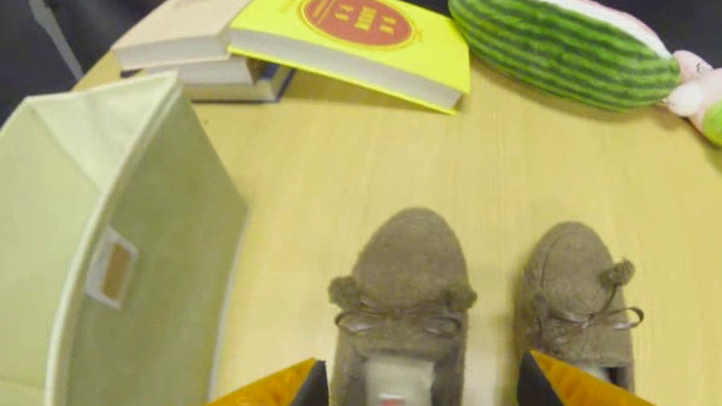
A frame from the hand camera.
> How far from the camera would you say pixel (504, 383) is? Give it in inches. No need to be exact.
about 10 inches
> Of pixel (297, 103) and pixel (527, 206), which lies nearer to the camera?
pixel (527, 206)
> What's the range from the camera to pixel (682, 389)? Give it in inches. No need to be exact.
about 9 inches
